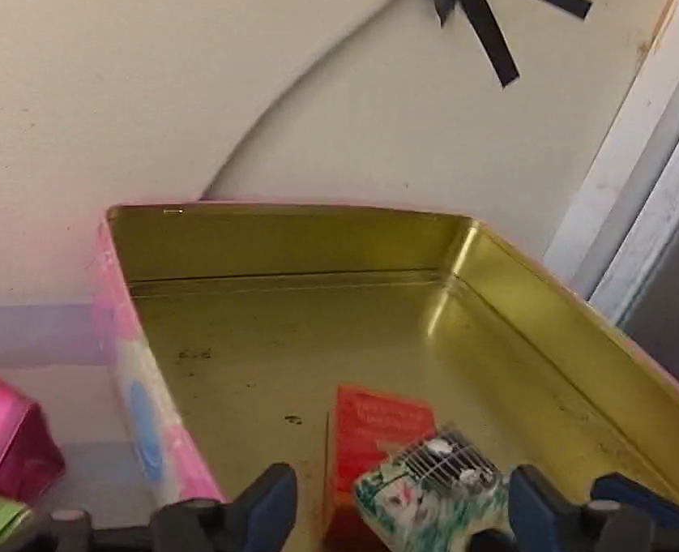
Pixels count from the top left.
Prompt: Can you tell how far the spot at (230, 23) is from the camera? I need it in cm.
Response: I'd say 32.1 cm.

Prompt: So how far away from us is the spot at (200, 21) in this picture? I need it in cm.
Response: It's 31.3 cm away.

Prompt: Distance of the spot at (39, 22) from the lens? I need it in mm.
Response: About 269 mm from the camera.

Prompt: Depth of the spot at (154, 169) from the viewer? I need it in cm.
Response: I'd say 35.3 cm.

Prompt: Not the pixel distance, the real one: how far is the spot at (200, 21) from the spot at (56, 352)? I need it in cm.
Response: I'd say 20.0 cm.

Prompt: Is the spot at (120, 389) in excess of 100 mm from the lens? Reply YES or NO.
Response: YES

